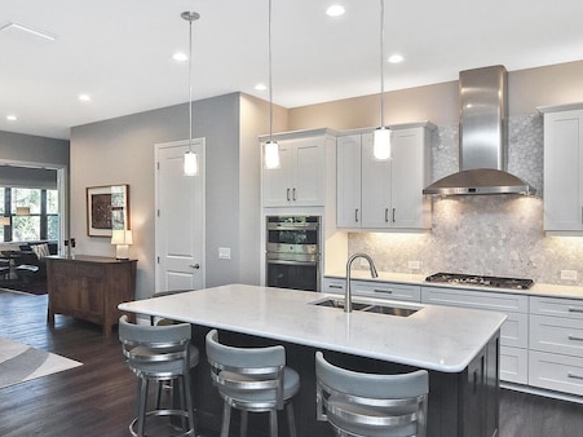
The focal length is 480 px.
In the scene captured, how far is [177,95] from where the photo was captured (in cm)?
536

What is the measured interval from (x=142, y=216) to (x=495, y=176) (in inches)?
165

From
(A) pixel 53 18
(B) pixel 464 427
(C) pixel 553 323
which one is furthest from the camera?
(C) pixel 553 323

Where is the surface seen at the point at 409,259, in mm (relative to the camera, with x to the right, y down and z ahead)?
(1240, 437, 5167)

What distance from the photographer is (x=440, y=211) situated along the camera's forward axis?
500cm

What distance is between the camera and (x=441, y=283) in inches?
173

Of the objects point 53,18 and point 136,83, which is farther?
point 136,83

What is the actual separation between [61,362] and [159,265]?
1.67 metres

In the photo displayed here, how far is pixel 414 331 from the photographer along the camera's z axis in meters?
2.44

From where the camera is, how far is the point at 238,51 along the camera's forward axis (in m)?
3.99

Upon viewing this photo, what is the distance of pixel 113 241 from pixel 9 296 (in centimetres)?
398

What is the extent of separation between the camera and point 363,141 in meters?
5.04

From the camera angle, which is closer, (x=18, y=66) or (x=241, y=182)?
(x=18, y=66)

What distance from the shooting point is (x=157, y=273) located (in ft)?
19.5

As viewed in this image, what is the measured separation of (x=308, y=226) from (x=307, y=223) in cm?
5

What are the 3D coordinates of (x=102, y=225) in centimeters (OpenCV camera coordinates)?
(-268, 10, 666)

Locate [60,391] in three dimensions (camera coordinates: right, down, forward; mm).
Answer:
(-1953, 1456, 3885)

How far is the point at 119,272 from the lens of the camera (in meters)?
5.89

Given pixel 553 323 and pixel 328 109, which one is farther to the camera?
pixel 328 109

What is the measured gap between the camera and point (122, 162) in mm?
6396

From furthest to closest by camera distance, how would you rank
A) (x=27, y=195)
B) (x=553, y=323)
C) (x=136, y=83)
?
(x=27, y=195), (x=136, y=83), (x=553, y=323)

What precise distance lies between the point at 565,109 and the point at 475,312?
2179 mm

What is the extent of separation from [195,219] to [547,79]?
12.4 ft
